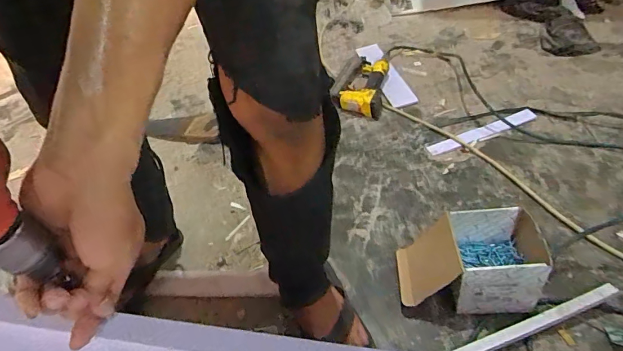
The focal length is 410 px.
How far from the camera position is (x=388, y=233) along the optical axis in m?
0.84

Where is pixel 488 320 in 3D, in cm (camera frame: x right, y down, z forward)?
(29.9, 24.4, 69.2)

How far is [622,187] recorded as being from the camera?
90.8cm

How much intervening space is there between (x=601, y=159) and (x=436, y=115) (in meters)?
0.40

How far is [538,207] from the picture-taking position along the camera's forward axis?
2.804ft

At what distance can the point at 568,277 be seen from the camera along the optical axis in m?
0.75

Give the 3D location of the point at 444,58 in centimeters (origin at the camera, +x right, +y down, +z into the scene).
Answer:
(41.2, -36.1, 127.2)

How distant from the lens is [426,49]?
4.344 ft

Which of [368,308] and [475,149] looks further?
[475,149]

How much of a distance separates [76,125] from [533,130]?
1059 mm

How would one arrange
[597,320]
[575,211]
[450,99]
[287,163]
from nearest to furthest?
[287,163]
[597,320]
[575,211]
[450,99]

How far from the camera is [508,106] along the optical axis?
3.640 ft

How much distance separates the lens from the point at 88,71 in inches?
9.89

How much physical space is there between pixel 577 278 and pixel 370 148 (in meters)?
0.51

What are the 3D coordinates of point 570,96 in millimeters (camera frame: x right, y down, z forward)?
(707, -215, 1118)

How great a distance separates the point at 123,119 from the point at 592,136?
44.31 inches

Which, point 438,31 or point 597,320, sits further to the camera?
point 438,31

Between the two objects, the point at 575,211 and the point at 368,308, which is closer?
the point at 368,308

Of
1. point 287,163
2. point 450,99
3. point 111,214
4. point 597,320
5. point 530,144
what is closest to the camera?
point 111,214

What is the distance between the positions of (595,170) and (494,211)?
1.356 ft

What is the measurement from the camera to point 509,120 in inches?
42.28

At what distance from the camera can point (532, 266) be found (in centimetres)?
61.1

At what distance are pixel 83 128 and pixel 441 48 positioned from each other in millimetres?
1293
